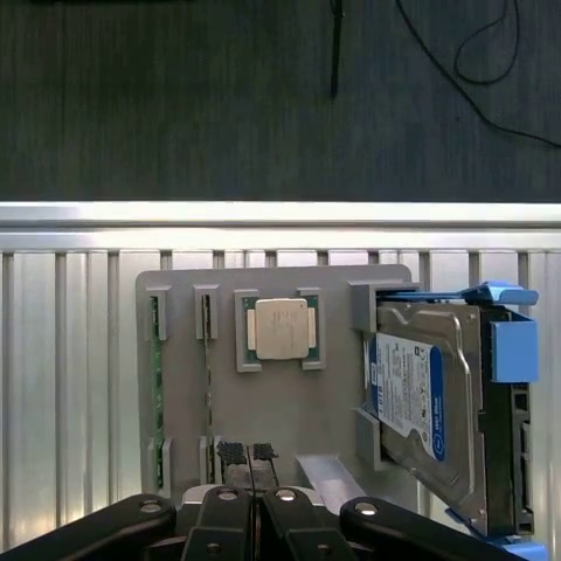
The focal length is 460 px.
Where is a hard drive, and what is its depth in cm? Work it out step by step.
Position in the image: (454, 426)
Edge pixels: (443, 303), (450, 506)
Size in pixels = sqrt((450 - 443)^2 + (506 - 303)^2) = 203 px
Actual size: about 10.0 cm
Distance = focal length * actual size / size in pixels = 460 * 10.0 / 203 = 22.7 cm
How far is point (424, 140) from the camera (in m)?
1.222
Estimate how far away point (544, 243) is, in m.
0.359
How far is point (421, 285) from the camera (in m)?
0.312
